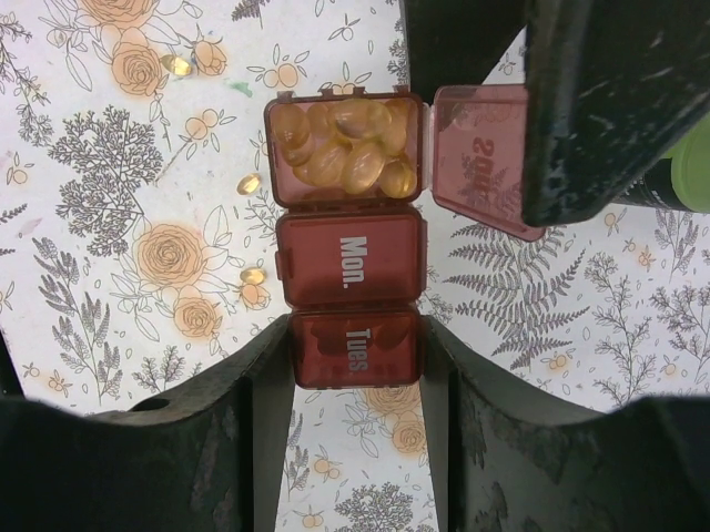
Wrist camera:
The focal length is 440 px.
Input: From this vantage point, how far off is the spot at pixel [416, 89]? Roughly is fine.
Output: 15 centimeters.
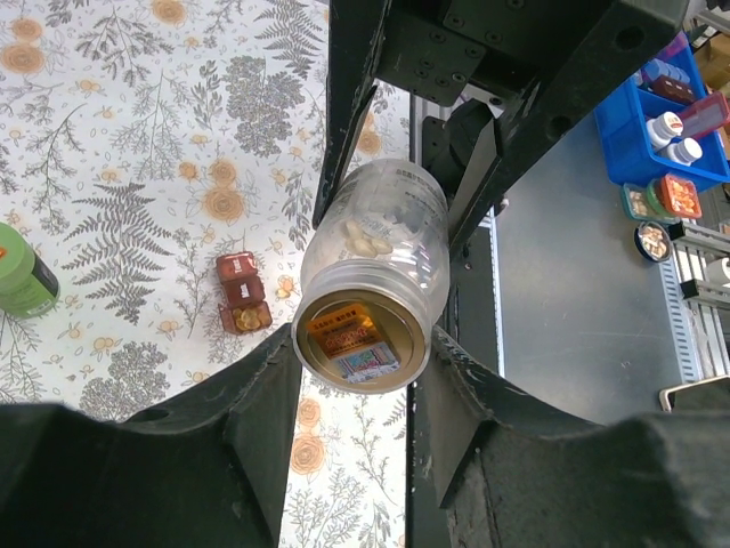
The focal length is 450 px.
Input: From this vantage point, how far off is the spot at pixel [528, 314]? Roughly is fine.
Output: 62 centimeters.
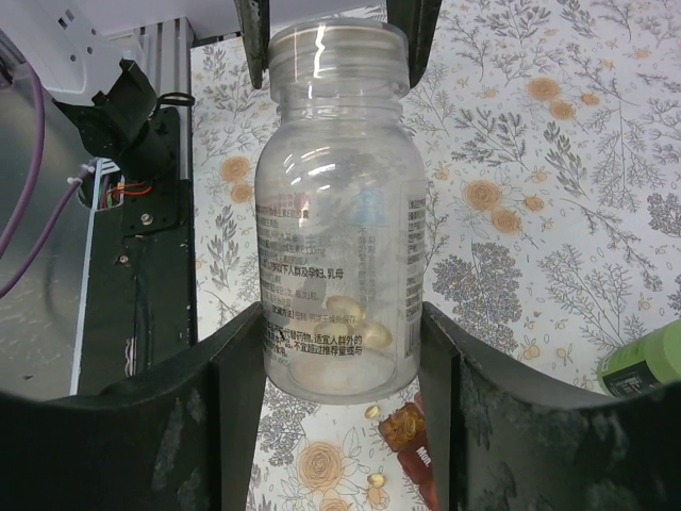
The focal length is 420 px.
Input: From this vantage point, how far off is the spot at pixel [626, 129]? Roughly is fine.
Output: 48 centimeters.
